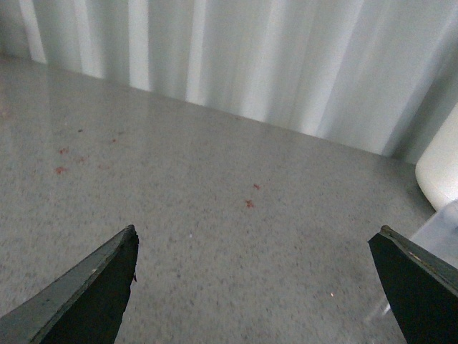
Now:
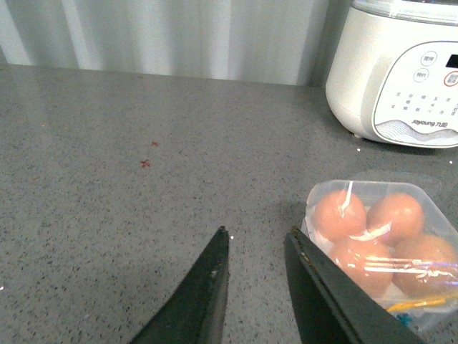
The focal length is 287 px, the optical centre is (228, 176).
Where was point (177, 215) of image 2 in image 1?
[282, 261]
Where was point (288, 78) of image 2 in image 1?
[374, 147]
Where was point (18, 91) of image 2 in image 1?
[137, 113]
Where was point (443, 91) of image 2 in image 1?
out of view
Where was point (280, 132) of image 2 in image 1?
[368, 201]
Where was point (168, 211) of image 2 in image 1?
[274, 255]
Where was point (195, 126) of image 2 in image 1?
[289, 177]
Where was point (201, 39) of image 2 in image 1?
[300, 98]
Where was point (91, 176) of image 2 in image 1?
[205, 206]
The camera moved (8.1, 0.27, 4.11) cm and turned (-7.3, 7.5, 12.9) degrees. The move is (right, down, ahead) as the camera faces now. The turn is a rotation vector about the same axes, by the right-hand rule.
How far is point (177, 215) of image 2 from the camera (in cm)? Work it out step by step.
Same point in image 1: (282, 261)
Lens distortion: small
Without the rotation = (282, 261) rotated by (7.3, -7.5, -12.9) degrees = (256, 212)
Shift in x = 256 - 177 = 79 px
Pixels from centre = 256 - 228 = 28 px
Depth = (focal length × move right - pixels from centre × move ahead) / shift = (287 × 8.1 - 28 × 4.11) / 79 = (2324.7 - 115.08) / 79 = 2209.62 / 79 = 28.0 cm
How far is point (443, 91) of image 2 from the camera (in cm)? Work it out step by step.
Same point in image 1: out of view, so can't triangulate
Estimated depth ≈ 34.0 cm
